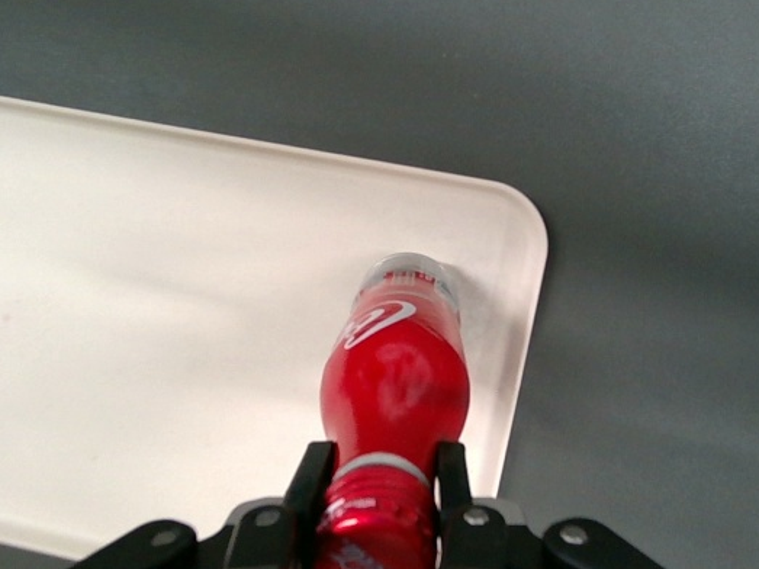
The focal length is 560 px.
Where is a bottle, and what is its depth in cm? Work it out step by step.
Pixel: (395, 391)
Edges: (325, 430), (457, 436)
Apparent size = √((457 − 325)² + (436 − 430)²) = 132 px
True size ≈ 3.7 cm
Distance from the camera = focal length × true size ÷ apparent size = 560 × 3.7 ÷ 132 = 15.7 cm
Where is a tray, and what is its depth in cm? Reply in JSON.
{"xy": [150, 280], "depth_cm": 32.7}
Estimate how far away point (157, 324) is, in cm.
32.9
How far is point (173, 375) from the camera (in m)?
0.332
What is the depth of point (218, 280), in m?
0.323
